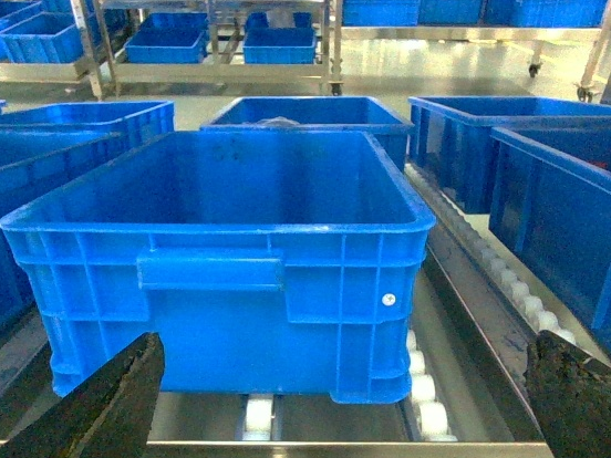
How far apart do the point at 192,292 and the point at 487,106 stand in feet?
3.161

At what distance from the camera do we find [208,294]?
0.331 meters

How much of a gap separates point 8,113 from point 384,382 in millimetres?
991

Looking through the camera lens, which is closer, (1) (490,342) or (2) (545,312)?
(1) (490,342)

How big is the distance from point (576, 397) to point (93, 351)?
0.363m

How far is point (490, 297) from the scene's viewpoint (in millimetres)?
520

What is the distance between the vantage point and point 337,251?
316mm

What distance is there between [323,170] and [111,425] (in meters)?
0.665

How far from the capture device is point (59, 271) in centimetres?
32.9

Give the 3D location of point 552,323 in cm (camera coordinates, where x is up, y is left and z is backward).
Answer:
(-10.8, -28.1, -50.2)

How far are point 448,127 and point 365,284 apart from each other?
2.107ft

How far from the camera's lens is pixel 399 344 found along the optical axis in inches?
13.93

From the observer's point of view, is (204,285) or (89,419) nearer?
(89,419)

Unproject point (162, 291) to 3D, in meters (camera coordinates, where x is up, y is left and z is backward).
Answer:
(-0.047, 0.108, -0.331)

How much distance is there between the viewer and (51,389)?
0.416 meters

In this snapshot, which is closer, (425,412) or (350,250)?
(350,250)

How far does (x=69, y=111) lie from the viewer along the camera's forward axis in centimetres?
110.9

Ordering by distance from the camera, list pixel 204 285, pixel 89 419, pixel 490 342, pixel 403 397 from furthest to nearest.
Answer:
1. pixel 490 342
2. pixel 403 397
3. pixel 204 285
4. pixel 89 419

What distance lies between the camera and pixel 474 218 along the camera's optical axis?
2.868 ft

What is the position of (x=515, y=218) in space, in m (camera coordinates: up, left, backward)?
(0.015, -0.315, -0.672)

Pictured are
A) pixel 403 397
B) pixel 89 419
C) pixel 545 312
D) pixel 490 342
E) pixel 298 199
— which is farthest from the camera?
pixel 298 199

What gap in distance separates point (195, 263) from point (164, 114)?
2.736 ft

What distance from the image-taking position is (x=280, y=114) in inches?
43.40
